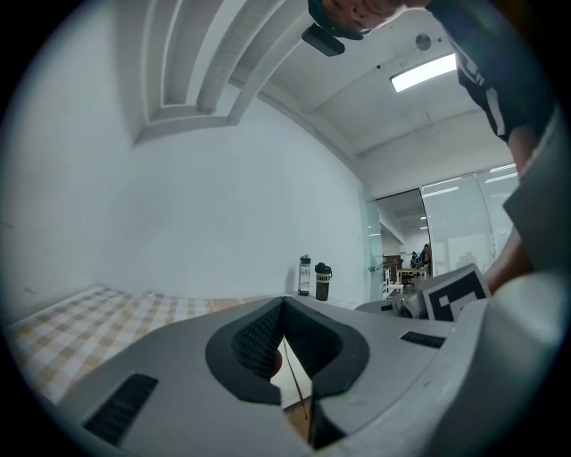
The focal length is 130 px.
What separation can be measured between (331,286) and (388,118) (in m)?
3.11

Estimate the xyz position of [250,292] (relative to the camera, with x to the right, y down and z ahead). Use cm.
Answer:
(-19.9, 37.1, 70.2)

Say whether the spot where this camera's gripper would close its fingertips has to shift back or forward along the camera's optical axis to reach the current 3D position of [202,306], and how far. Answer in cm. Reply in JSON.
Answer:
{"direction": "forward", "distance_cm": 34.3}

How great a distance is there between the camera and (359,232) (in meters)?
1.80

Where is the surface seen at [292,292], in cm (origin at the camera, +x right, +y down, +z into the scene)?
(4.5, 44.7, 85.9)

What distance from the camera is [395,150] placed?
218.5cm

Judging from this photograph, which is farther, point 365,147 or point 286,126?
point 365,147

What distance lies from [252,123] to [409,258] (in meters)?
5.38

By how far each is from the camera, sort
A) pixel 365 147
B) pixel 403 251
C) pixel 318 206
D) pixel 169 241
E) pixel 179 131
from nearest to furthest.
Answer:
pixel 169 241 < pixel 179 131 < pixel 318 206 < pixel 365 147 < pixel 403 251

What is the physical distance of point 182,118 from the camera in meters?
0.59

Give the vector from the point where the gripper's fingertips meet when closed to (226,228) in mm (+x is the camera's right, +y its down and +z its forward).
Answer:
(-328, -40, 581)

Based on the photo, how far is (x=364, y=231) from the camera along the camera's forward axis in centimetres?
191.9

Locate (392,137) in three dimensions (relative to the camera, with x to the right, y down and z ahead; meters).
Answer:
(2.283, -1.922, 2.119)

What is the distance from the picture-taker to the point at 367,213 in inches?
84.74

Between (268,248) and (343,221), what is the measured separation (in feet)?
3.52

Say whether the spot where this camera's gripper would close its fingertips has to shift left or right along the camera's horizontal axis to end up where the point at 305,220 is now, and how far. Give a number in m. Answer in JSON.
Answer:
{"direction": "right", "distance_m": 0.156}

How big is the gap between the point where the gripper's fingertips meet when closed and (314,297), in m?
0.75

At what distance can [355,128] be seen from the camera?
222.7 centimetres

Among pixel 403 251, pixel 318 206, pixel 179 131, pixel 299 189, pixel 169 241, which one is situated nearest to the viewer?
pixel 169 241

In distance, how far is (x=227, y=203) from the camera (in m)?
0.72

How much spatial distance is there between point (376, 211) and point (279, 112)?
2.40 meters

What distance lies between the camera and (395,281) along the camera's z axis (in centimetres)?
352.2

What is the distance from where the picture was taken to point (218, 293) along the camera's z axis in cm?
59.8

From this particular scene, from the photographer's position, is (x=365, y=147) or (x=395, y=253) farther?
(x=395, y=253)

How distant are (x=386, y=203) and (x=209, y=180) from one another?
3.90m

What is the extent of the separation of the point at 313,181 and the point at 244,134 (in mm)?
751

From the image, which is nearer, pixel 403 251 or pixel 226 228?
pixel 226 228
